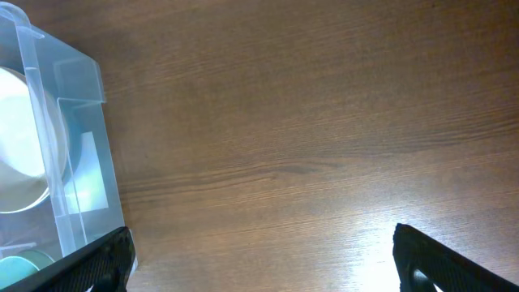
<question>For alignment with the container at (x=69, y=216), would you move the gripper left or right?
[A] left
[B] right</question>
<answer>A</answer>
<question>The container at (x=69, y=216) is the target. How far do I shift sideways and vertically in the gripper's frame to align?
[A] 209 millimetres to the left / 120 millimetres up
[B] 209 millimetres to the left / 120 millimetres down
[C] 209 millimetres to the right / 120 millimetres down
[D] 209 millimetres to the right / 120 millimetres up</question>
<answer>B</answer>
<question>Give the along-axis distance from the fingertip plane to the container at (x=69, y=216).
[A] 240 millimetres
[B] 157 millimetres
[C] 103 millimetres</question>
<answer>B</answer>
